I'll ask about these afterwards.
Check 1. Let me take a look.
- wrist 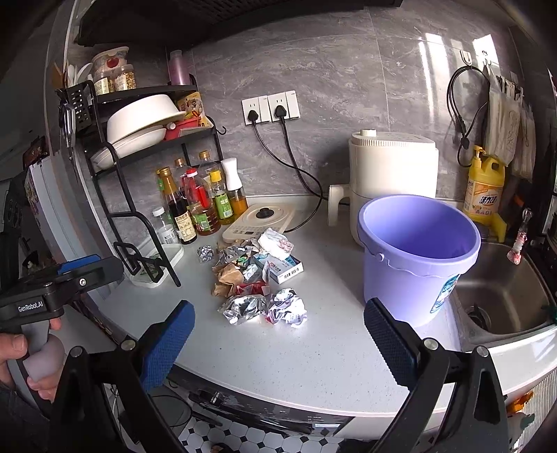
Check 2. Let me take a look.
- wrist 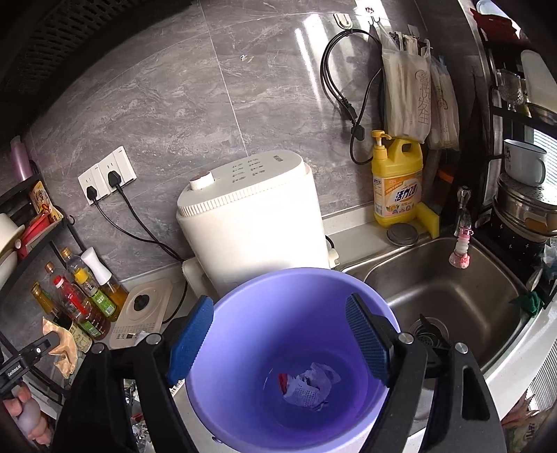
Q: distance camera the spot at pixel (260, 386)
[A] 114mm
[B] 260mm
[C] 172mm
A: B
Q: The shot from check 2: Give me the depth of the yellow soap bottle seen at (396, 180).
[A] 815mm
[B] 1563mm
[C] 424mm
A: C
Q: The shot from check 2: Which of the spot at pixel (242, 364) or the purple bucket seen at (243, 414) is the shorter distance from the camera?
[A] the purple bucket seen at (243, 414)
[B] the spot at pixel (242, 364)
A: A
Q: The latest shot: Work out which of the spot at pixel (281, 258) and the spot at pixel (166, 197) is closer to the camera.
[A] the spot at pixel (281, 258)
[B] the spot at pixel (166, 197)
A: A
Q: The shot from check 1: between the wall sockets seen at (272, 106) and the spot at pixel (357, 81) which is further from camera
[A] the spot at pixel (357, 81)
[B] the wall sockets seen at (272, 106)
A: B
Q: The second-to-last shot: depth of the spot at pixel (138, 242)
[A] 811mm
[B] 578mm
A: B
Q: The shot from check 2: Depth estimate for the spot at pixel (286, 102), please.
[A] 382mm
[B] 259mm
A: A
